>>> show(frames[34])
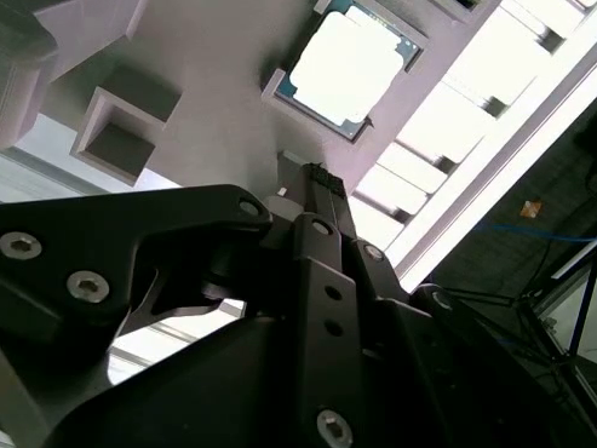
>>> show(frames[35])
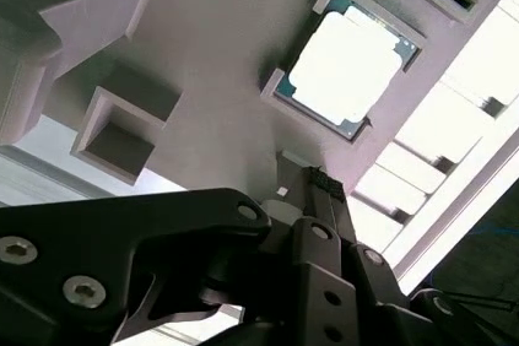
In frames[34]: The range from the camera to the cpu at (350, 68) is 226 millimeters.
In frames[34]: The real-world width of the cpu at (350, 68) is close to 44 millimeters.
